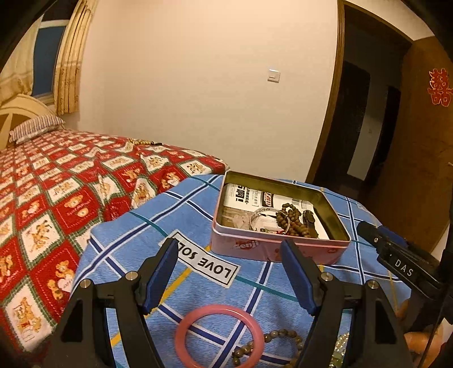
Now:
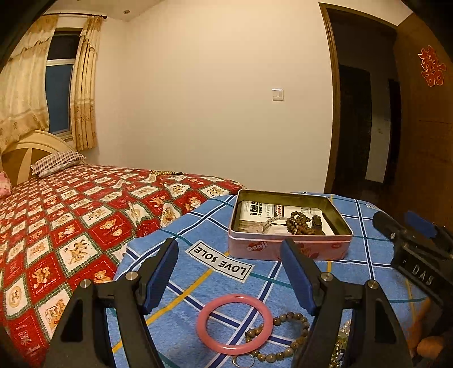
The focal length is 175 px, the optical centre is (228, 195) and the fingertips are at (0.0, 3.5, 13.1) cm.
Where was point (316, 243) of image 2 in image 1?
[312, 246]
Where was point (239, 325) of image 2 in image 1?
[224, 342]
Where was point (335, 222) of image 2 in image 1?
[327, 220]
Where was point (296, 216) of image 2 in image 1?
[287, 209]
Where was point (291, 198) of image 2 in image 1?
[282, 187]
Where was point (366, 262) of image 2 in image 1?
[357, 269]
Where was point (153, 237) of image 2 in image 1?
[121, 223]
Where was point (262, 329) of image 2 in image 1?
[251, 348]
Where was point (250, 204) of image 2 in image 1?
[237, 189]
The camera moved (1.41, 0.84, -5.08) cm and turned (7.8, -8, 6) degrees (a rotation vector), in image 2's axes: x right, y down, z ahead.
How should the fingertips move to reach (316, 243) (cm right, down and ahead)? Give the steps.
In image 1: (312, 246)
Lens distortion: significant, but it mostly cancels in the depth
Without the rotation = (312, 246) rotated by (-7.8, 8, -6) degrees = (357, 267)
Parallax in x = 357 - 316 = 41 px
Pixels from centre = 357 - 228 = 129 px
Depth = (focal length · move right - pixels from centre · move ahead) / parallax = (175 · 1.41 - 129 · (-5.08)) / 41 = (246.75 - (-655.32)) / 41 = 902.07 / 41 = 22.0 cm
Right of the camera ≈ 12.6 cm
Down from the camera ≈ 6.9 cm
From the fingertips = (right, down, depth) - fingertips = (12.6, 6.9, 22.0) - (0.0, 3.5, 13.1) = (12.6, 3.4, 8.9) cm
Between the fingers? no
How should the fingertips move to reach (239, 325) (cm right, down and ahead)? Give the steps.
In image 1: (224, 342)
Lens distortion: too large to triangulate
Depth ≈ 14.3 cm
Right of the camera ≈ 1.2 cm
Down from the camera ≈ 13.5 cm
From the fingertips = (right, down, depth) - fingertips = (1.2, 13.5, 14.3) - (0.0, 3.5, 13.1) = (1.2, 10.0, 1.2) cm
Between the fingers? no
